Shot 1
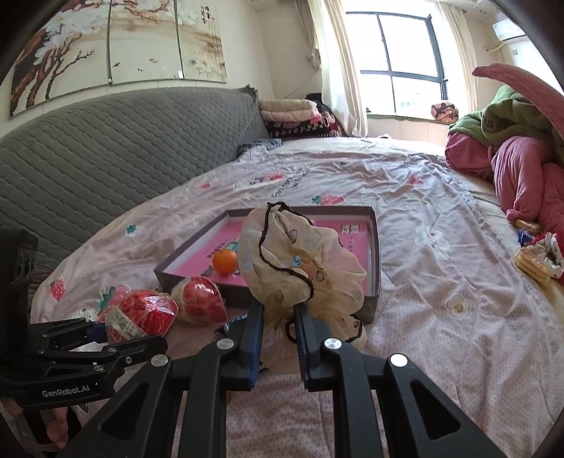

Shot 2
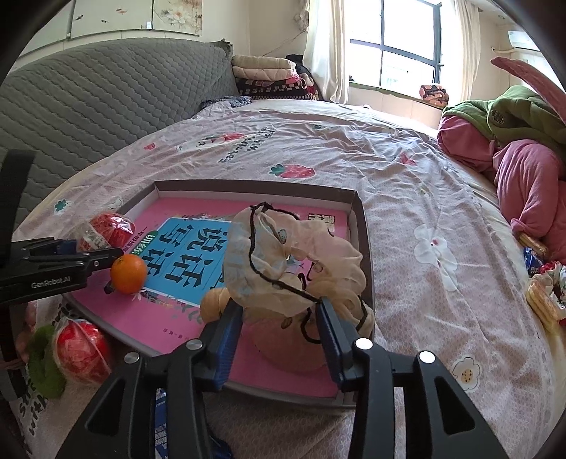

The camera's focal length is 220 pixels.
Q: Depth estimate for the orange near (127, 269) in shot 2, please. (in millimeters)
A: 156 mm
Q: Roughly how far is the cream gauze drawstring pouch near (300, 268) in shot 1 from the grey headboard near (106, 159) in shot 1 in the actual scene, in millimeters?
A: 907 mm
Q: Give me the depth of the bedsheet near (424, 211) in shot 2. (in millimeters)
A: 266 mm
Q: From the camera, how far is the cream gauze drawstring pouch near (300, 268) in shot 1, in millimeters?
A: 116 mm
